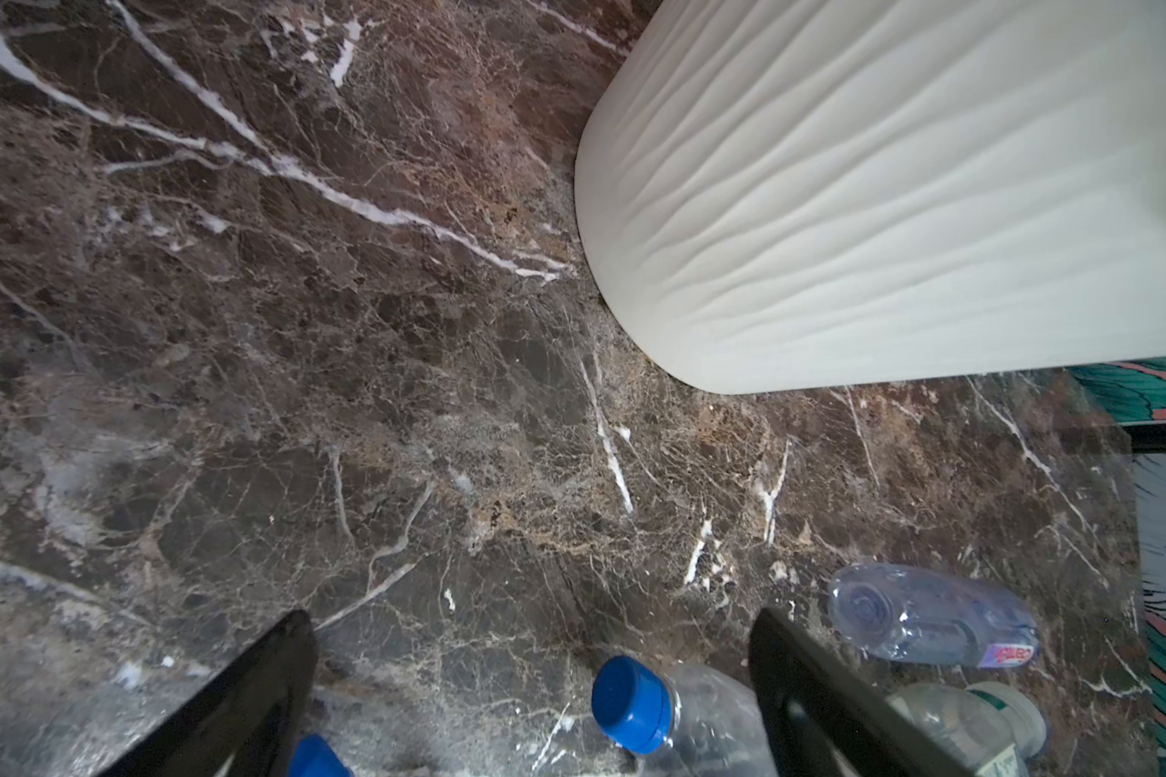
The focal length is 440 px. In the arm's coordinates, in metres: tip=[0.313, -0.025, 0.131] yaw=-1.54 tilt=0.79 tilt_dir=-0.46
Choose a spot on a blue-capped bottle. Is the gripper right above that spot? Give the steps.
Blue-capped bottle: pixel (648, 698)
Where the gripper would land: (409, 556)
Offset right in the picture ≈ 0.093 m
Offset up in the picture ≈ -0.054 m
Picture right, in the arm's axes = (cos(yaw), sin(yaw)) = (cos(-1.54), sin(-1.54)) = (0.031, -1.000)
Picture up, in the arm's axes = (-sin(yaw), cos(yaw)) = (1.000, 0.031)
Move = offset right * picture right + offset up * picture up = 0.093 * (0.031, -1.000) + (-0.054) * (1.000, 0.031) = (-0.051, -0.095) m
Target = tip + move = (0.313, -0.025) + (-0.051, -0.095) = (0.262, -0.120) m
Distance to move = sqrt((-0.051)^2 + (-0.095)^2) = 0.108 m
Lined up (within 0.02 m)? 0.108 >= 0.02, so no
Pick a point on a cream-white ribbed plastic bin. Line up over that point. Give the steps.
Cream-white ribbed plastic bin: pixel (876, 187)
Where the gripper would land: (409, 556)
Offset right in the picture ≈ 0.103 m
Offset up in the picture ≈ 0.110 m
Picture right, in the arm's axes = (cos(yaw), sin(yaw)) = (cos(-1.54), sin(-1.54)) = (0.031, -1.000)
Picture up, in the arm's axes = (-sin(yaw), cos(yaw)) = (1.000, 0.031)
Move = offset right * picture right + offset up * picture up = 0.103 * (0.031, -1.000) + 0.110 * (1.000, 0.031) = (0.113, -0.100) m
Target = tip + move = (0.313, -0.025) + (0.113, -0.100) = (0.426, -0.125) m
Distance to move = sqrt(0.113^2 + (-0.100)^2) = 0.151 m
Lined up before the move (within 0.02 m)? 0.151 >= 0.02, so no
